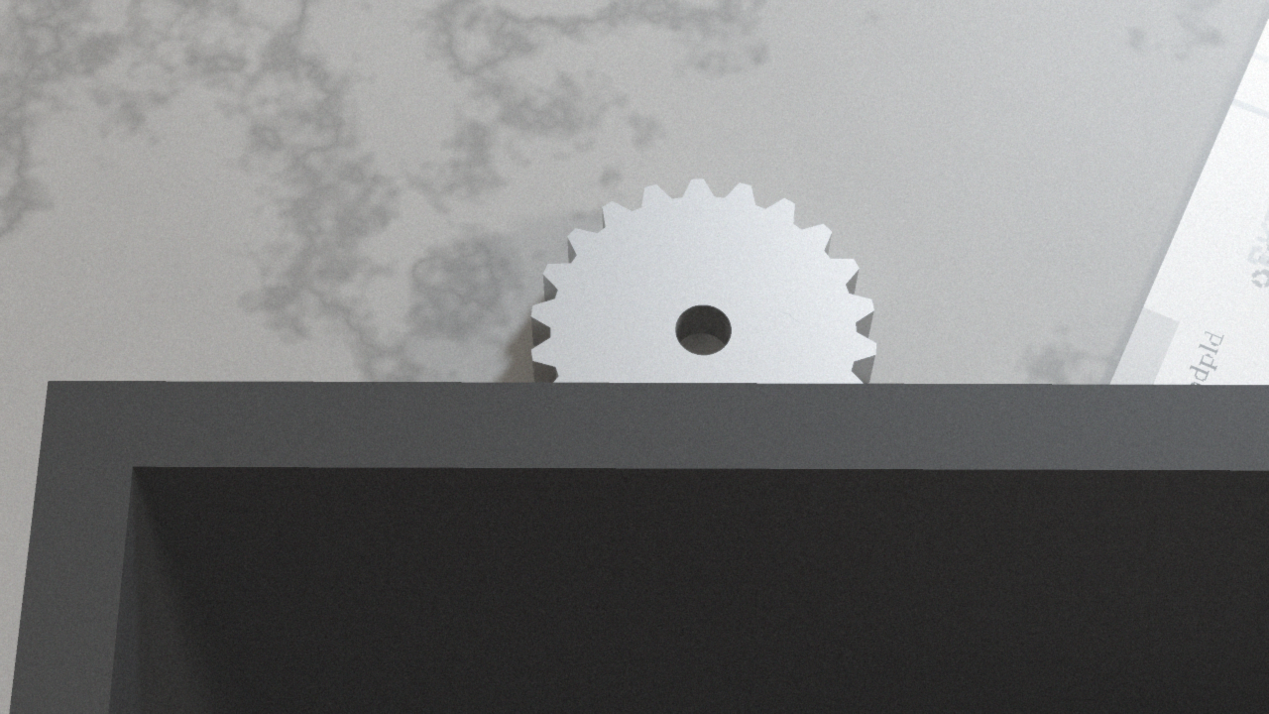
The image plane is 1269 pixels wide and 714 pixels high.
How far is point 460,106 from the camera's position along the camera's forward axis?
389mm

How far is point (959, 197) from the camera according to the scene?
1.255 ft

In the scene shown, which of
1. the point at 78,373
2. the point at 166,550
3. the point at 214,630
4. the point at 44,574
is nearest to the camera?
the point at 44,574

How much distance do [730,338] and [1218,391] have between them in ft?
0.43

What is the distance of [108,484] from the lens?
9.10 inches

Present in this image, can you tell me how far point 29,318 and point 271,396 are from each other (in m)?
0.15

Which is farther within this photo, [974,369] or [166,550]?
[974,369]

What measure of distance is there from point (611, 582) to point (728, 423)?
0.111 feet

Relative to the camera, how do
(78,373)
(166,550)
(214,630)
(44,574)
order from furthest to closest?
(78,373)
(214,630)
(166,550)
(44,574)

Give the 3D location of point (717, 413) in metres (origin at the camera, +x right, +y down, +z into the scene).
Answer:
(0.008, 0.005, 0.235)

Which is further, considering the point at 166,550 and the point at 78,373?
the point at 78,373

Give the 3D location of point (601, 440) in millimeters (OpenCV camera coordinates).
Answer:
(-3, 8, 233)

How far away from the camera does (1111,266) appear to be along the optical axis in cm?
37.7

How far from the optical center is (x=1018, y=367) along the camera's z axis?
37.0 centimetres

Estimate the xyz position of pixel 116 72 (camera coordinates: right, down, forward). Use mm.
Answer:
(-84, -46, 392)

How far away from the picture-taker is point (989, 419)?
234 millimetres

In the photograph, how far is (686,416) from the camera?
23.5 centimetres

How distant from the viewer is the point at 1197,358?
0.37 metres

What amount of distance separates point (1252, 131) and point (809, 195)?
72 millimetres

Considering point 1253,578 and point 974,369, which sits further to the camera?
point 974,369

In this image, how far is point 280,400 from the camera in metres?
0.23

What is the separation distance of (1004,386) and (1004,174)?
0.15 meters
